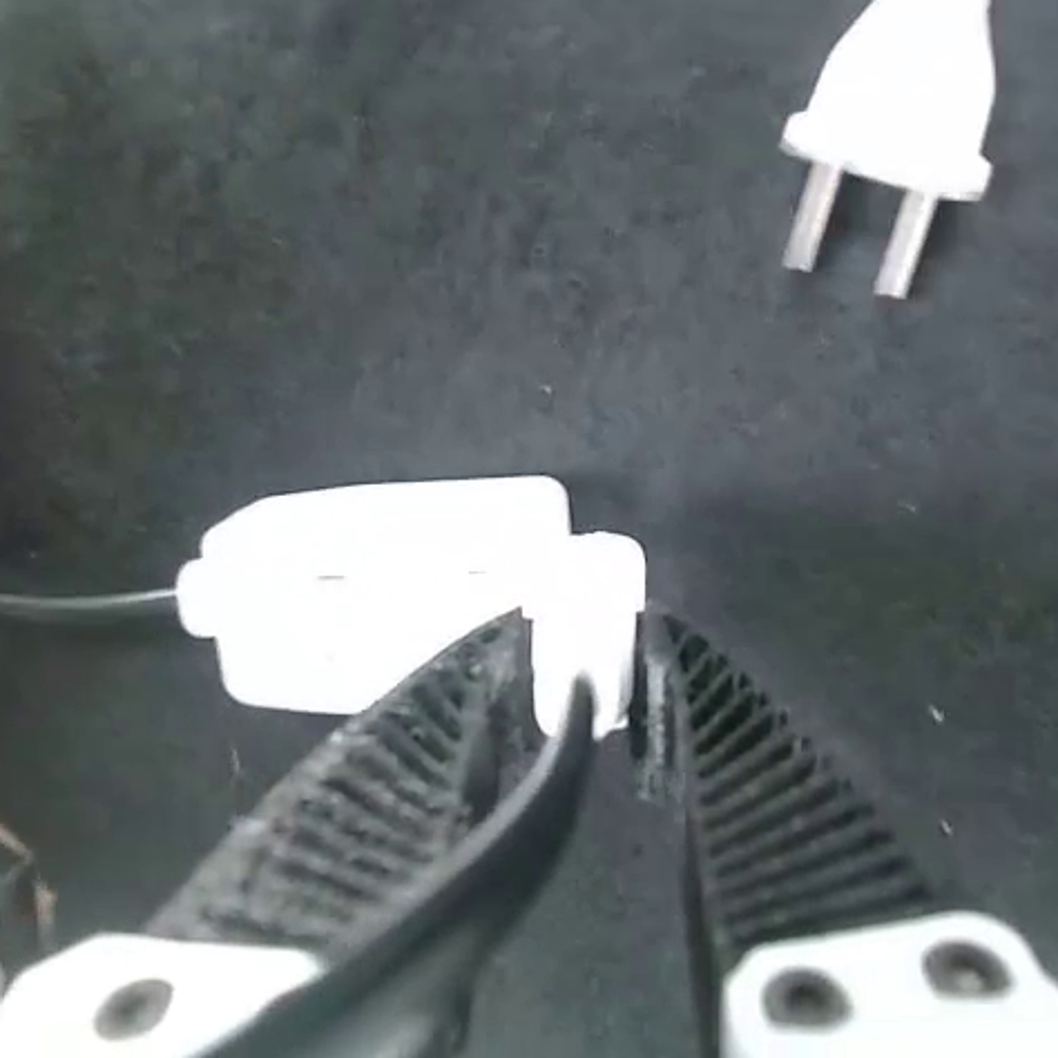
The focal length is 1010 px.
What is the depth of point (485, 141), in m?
0.143
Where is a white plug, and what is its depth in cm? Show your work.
Pixel: (902, 99)
Endpoints: (782, 142), (980, 142)
Span in pixels = 980 - 782 = 198 px
Physical span ≈ 2.6 cm
Distance = focal length × physical span / span in pixels = 1010 × 2.6 / 198 = 13.3 cm
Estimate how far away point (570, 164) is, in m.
0.143
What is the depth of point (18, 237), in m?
0.153
